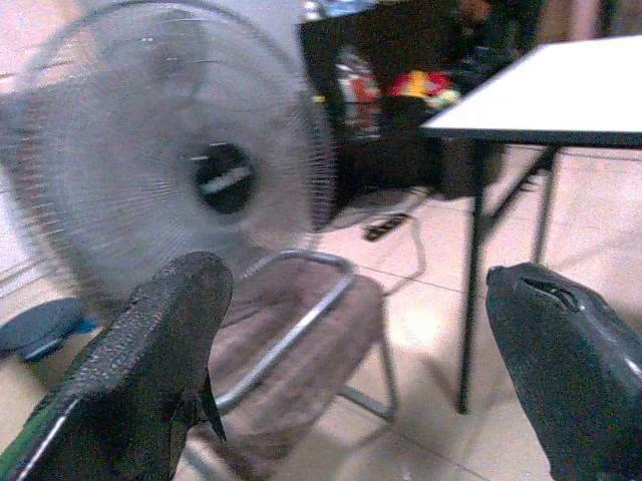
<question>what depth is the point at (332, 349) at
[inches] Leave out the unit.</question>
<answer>25.6</answer>
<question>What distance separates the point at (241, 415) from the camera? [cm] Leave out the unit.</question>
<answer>52.6</answer>
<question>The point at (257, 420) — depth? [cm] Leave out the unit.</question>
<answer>53.3</answer>
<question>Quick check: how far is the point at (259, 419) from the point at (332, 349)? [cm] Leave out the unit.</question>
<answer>16.4</answer>
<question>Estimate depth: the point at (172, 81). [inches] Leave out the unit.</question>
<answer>16.8</answer>
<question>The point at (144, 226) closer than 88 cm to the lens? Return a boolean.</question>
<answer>True</answer>
